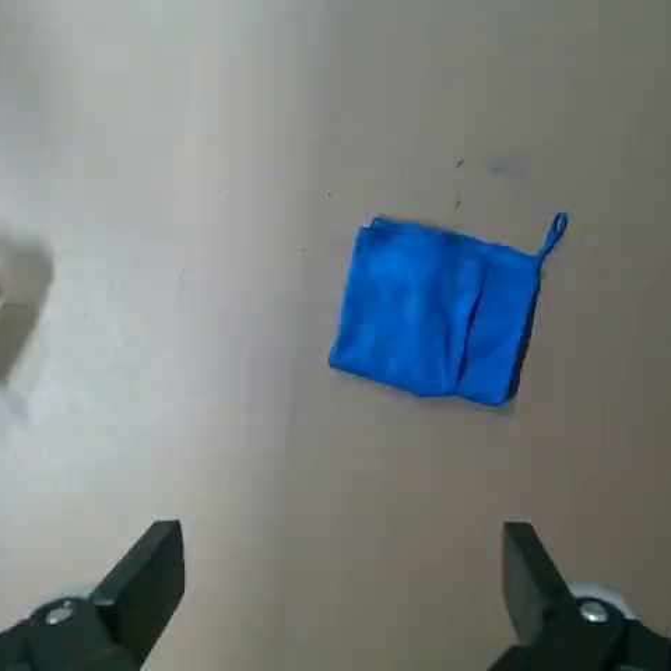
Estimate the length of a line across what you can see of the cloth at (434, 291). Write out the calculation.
Actual size ≈ 16.8 cm
Endpoints: (350, 272), (531, 313)
Size in pixels = √((531 - 350)² + (313 - 272)²) = 186 px
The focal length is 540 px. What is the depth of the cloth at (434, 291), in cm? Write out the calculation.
Depth = focal length × actual size / size in pixels = 540 × 16.8 / 186 = 48.8 cm
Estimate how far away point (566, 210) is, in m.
0.486
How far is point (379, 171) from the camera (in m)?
0.490
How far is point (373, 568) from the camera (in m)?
0.537
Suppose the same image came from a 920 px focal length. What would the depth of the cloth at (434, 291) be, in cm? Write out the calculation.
Depth = focal length × actual size / size in pixels = 920 × 16.8 / 186 = 83.1 cm
